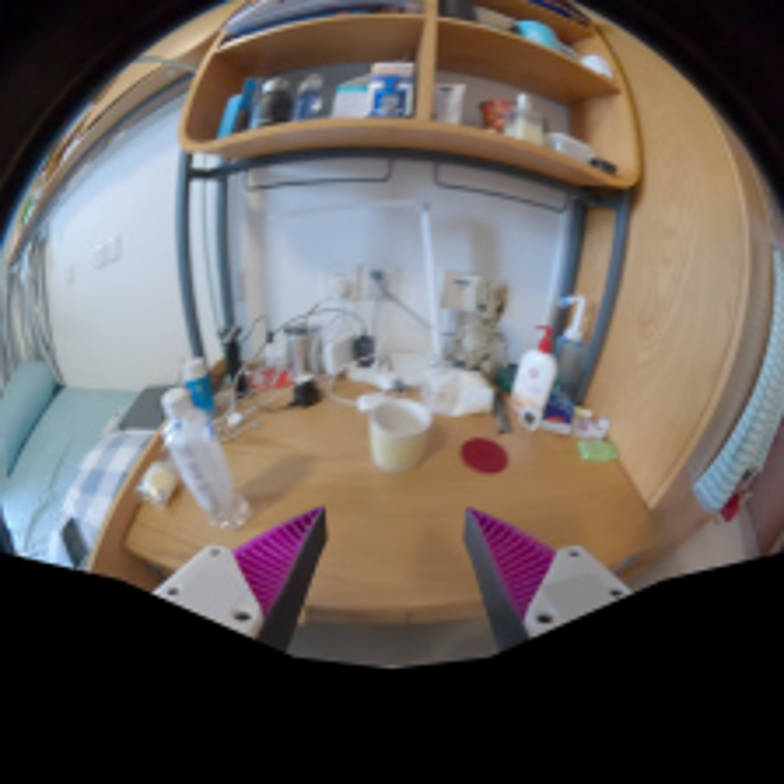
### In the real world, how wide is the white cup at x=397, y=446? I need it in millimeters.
74mm

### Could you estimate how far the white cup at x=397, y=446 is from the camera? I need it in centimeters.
43.1cm

